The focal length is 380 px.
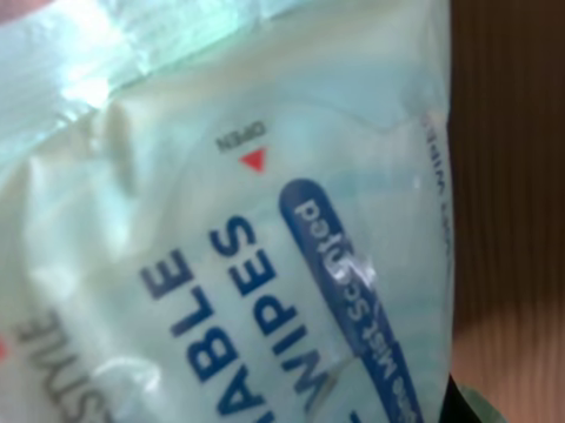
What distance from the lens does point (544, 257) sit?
0.10 m

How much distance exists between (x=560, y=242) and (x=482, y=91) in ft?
0.17

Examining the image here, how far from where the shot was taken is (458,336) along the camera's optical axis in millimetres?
114

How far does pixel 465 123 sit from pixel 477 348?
0.241ft

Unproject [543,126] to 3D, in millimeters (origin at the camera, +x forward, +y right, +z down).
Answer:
(88, 64, -21)

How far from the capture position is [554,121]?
87mm

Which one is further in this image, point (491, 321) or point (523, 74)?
point (491, 321)

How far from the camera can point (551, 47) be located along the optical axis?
8.0 centimetres

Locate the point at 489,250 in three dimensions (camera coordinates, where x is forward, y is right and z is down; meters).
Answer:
(0.102, 0.058, 0.011)

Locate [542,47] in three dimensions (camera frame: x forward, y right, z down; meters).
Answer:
(0.080, 0.058, -0.037)

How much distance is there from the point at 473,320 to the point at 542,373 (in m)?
0.04

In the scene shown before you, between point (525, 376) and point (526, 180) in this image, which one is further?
point (525, 376)

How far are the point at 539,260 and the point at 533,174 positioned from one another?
28 millimetres

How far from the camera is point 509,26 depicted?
7.9 centimetres

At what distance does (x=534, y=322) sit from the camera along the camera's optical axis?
113mm

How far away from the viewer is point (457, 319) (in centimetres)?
11.1

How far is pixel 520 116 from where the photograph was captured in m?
0.09

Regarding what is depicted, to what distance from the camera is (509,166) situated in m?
0.09

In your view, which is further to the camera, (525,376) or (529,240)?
(525,376)

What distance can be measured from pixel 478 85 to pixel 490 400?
0.353ft

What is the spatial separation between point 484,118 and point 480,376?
0.09 meters
